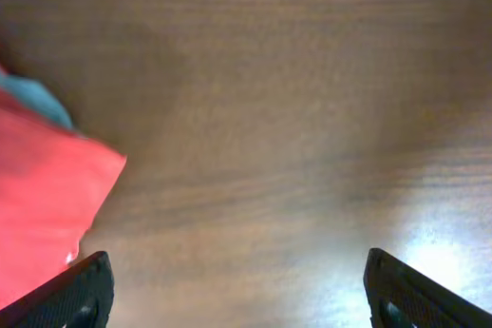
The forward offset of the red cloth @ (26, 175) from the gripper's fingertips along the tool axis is 67 millimeters.
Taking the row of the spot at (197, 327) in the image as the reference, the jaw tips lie above it.
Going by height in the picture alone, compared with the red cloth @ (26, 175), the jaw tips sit lower.
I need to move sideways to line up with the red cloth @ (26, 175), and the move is 110 millimeters to the left.
